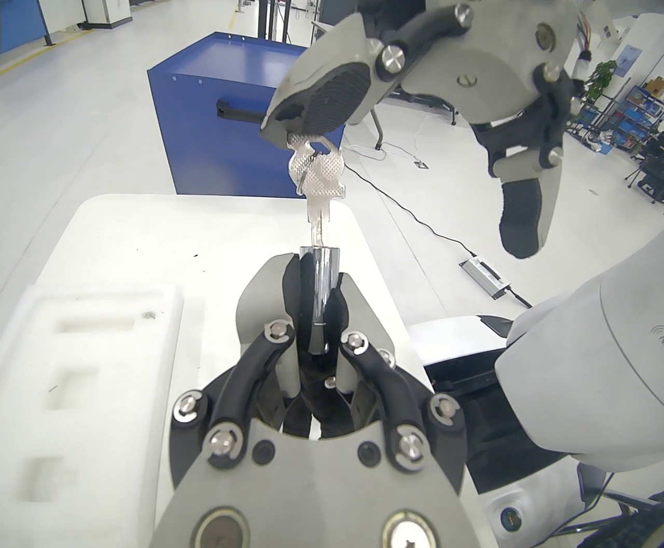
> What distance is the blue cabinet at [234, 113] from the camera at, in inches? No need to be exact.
Its depth is about 19in.
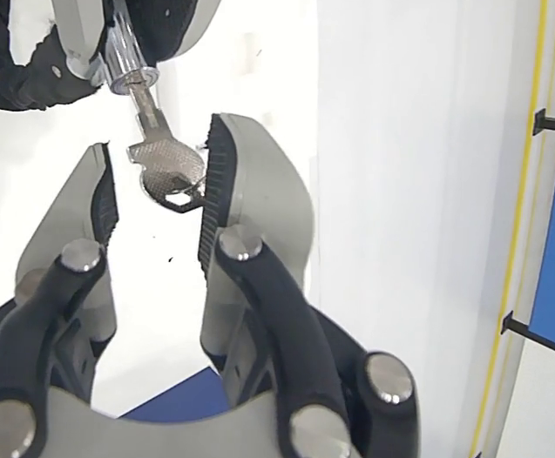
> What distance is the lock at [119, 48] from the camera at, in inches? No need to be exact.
Its depth is about 5in.
